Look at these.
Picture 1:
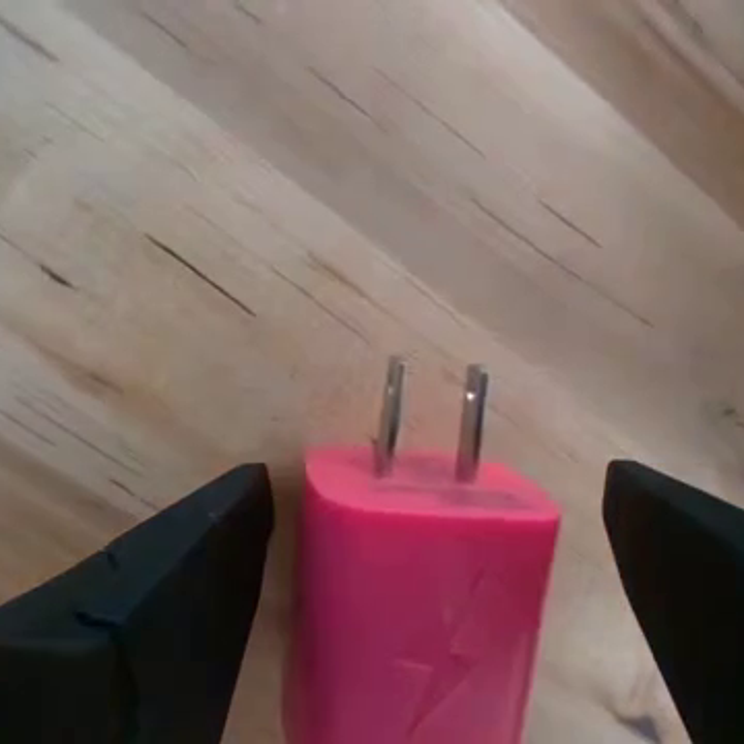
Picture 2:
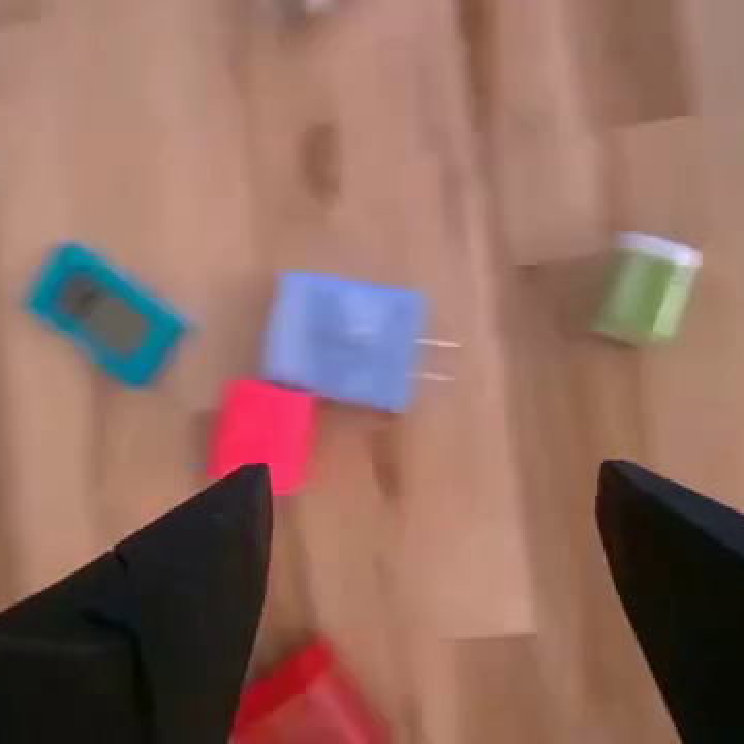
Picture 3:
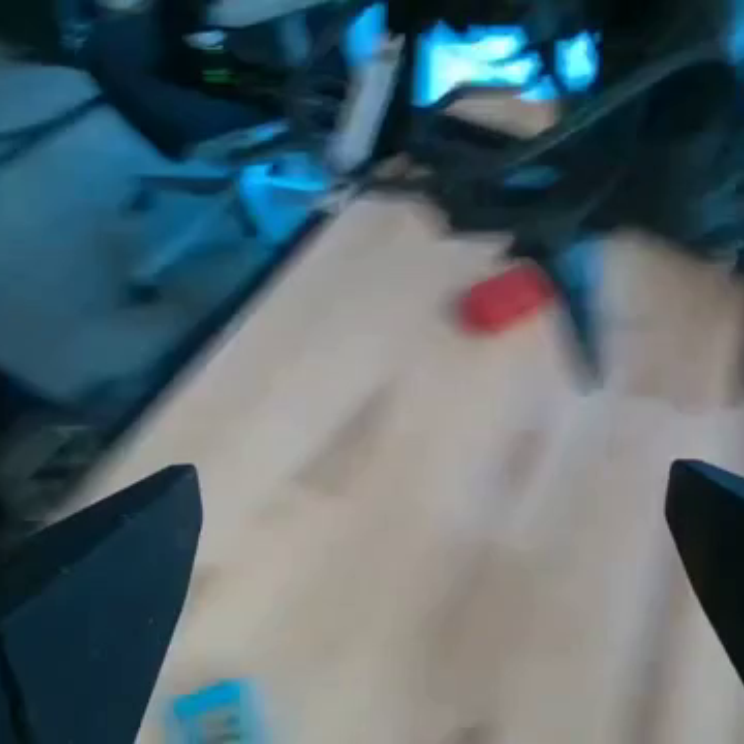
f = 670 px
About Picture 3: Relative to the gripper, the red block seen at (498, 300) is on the right.
